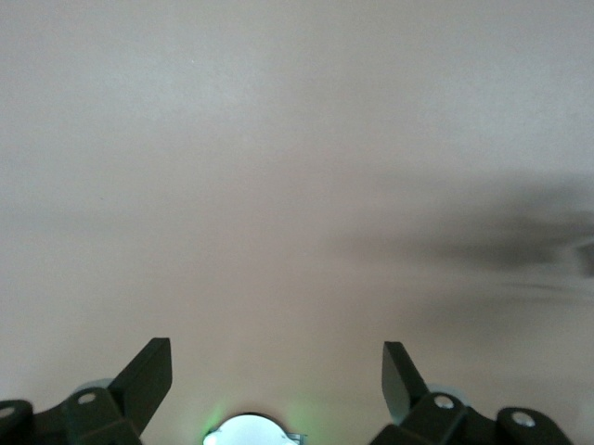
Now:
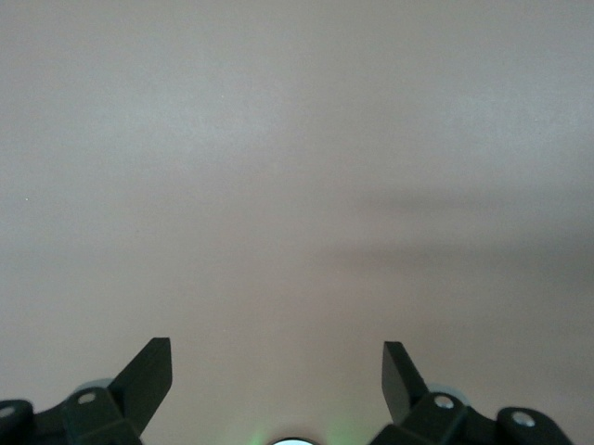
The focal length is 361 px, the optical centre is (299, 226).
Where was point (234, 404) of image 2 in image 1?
[195, 377]
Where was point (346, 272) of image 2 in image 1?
[313, 254]
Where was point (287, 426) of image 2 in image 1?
[246, 402]
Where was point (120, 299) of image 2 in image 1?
[82, 267]
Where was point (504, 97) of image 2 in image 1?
[490, 83]
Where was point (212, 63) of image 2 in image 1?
[182, 24]
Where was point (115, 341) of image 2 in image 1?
[77, 308]
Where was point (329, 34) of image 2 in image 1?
[308, 0]
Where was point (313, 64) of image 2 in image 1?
[290, 32]
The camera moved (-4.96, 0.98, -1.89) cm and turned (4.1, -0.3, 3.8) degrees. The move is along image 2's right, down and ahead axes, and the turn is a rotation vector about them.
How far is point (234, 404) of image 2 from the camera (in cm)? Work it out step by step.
In image 1: (195, 377)
Lens distortion: small
With the camera's turn undone = (195, 377) rotated by (-4.1, 0.3, -3.8) degrees = (205, 415)
Shift in x = 205 - 234 = -29 px
Pixels from centre = 205 - 299 = -94 px
Depth = (focal length × move right - pixels from centre × move ahead) / shift = (361 × (-4.96) - (-94) × (-1.89)) / (-29) = (-1790.56 - 177.66) / (-29) = -1968.22 / (-29) = 67.9 cm
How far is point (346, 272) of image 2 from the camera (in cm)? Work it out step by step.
In image 1: (313, 254)
Lens distortion: small
With the camera's turn undone = (313, 254) rotated by (-4.1, 0.3, -3.8) degrees = (318, 279)
Shift in x = 318 - 346 = -28 px
Pixels from centre = 318 - 299 = 19 px
Depth = (focal length × move right - pixels from centre × move ahead) / shift = (361 × (-4.96) - 19 × (-1.89)) / (-28) = (-1790.56 - (-35.91)) / (-28) = -1754.65 / (-28) = 62.7 cm
